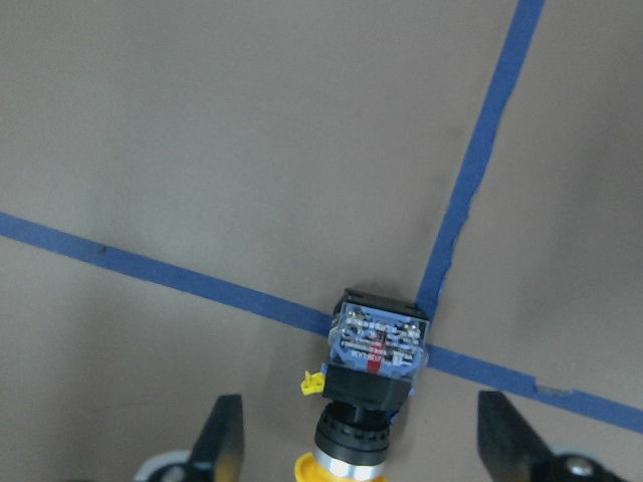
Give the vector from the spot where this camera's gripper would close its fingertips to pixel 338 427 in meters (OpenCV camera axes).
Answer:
(-0.007, 0.011, 0.013)

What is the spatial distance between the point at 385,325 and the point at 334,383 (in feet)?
0.09

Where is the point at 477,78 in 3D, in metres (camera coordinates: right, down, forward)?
(0.061, -0.065, 0.184)

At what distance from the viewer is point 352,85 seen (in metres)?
0.19

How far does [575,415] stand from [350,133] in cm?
15.1

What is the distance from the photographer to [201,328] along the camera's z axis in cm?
20.2

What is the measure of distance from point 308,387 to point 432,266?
7.0 centimetres

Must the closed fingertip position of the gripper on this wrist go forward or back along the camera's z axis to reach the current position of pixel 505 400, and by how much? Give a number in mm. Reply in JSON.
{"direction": "back", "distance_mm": 19}

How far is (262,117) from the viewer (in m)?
0.19

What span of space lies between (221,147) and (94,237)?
0.07 m

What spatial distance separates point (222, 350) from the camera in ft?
0.66

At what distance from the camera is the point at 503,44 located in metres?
0.18

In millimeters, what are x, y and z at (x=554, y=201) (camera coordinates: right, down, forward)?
(93, -17, 188)

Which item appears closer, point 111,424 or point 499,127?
point 499,127

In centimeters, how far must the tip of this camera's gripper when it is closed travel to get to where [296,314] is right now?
5.2

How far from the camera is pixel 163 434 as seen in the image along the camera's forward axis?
0.681 feet

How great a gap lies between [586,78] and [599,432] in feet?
0.48

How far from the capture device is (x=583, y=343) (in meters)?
0.19

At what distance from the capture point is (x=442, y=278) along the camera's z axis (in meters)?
0.19

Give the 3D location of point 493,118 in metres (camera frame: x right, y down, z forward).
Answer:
(0.068, -0.049, 0.186)

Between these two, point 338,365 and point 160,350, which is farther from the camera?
point 160,350

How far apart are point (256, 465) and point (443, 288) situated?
0.11 metres

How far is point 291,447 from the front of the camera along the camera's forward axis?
20.4 centimetres

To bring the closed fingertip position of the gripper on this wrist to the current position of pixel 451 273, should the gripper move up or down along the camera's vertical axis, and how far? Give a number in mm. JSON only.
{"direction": "up", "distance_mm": 45}

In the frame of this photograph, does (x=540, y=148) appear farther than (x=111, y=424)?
No
